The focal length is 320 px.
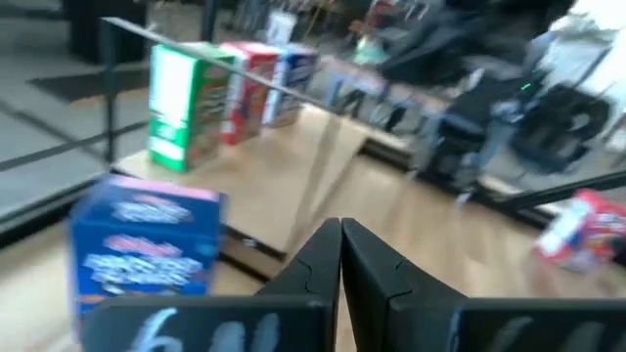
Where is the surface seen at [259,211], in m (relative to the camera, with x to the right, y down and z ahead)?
(-0.056, 0.033, 0.319)

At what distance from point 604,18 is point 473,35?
178.96 inches

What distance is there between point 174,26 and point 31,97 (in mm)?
2274

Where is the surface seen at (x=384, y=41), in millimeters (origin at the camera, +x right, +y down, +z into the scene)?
(85, -166, 382)

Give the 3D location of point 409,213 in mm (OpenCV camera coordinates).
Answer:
(149, 56, 502)

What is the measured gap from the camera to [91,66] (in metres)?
2.749

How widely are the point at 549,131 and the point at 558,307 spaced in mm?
3397

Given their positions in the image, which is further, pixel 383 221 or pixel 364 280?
pixel 383 221

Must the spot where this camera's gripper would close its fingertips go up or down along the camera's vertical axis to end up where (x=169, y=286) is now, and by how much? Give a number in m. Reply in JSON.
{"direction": "down", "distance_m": 0.042}

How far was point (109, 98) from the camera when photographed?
283 millimetres

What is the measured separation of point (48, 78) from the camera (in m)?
2.337

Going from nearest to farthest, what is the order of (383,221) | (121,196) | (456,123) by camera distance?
1. (121,196)
2. (383,221)
3. (456,123)

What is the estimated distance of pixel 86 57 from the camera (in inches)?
108.46

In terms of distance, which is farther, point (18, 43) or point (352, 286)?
point (18, 43)

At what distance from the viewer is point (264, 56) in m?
0.388

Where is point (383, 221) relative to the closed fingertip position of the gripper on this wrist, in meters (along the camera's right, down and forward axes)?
(0.090, 0.043, 0.351)

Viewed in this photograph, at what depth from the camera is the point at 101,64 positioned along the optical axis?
2.784m

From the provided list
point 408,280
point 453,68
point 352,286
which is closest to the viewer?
point 408,280

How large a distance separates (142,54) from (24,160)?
194.9cm

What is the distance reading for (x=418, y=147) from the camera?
70.3 centimetres

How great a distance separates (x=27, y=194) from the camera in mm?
1391

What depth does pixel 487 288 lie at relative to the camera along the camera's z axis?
397 mm

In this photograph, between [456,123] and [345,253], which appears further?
[456,123]

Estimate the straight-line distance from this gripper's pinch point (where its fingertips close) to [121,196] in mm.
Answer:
129

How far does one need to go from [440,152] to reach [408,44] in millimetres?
336

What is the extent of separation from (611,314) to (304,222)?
0.297 m

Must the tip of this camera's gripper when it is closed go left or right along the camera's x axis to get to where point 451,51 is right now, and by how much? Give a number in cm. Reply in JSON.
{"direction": "right", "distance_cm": 12.3}
